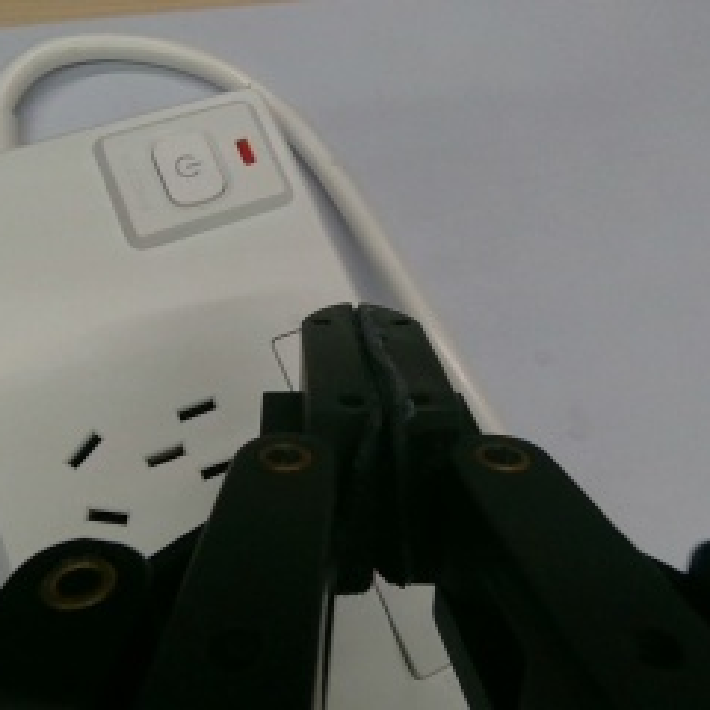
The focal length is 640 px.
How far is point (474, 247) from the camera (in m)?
0.178
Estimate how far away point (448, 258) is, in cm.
17.6
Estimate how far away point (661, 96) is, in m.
0.204
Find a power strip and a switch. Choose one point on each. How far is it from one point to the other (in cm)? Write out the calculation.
Power strip: pixel (128, 264), depth ≈ 13.8 cm
Switch: pixel (187, 164), depth ≈ 14.4 cm
Gap across the image ≈ 2.6 cm
Depth gap = 14.4 − 13.8 = 0.6 cm
Distance = √(gap across the image² + depth gap²) = √(2.6² + 0.6²) = 2.7 cm
